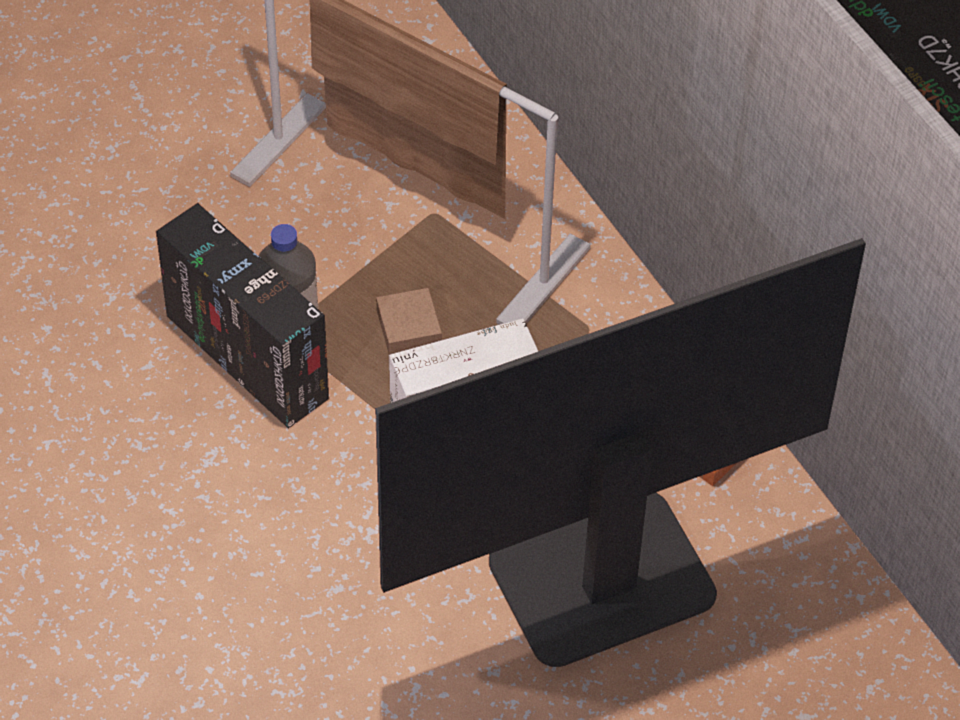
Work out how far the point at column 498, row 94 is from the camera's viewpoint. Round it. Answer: 10 feet
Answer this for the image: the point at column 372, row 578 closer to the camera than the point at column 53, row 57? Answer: Yep
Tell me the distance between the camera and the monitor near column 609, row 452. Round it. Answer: 9 feet
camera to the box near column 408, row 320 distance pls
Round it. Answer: 10 feet
